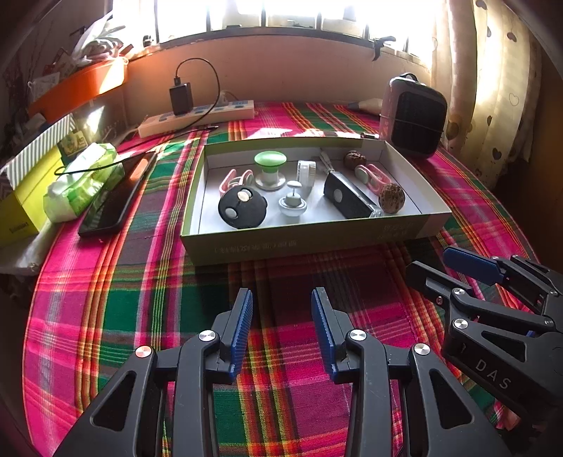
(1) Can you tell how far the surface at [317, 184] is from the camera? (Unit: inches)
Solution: 9.1
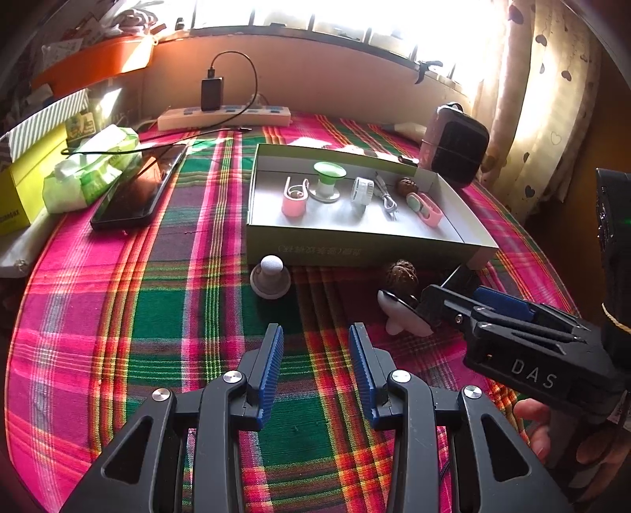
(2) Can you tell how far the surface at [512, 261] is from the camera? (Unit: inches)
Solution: 10.3
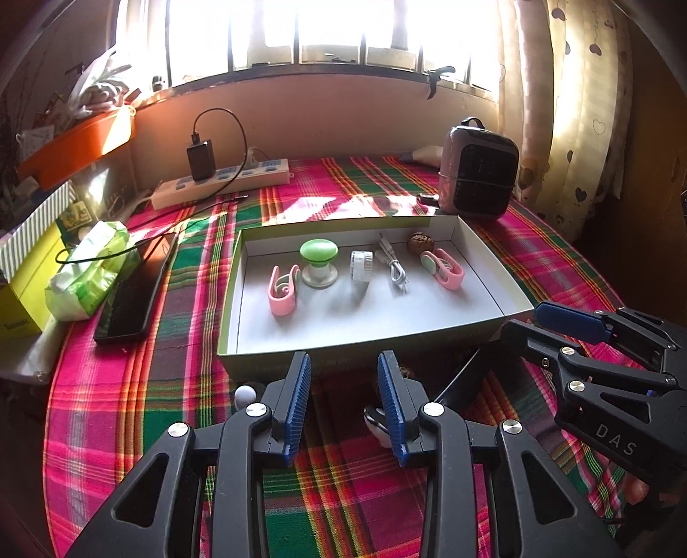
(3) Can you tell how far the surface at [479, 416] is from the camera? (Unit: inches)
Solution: 6.0
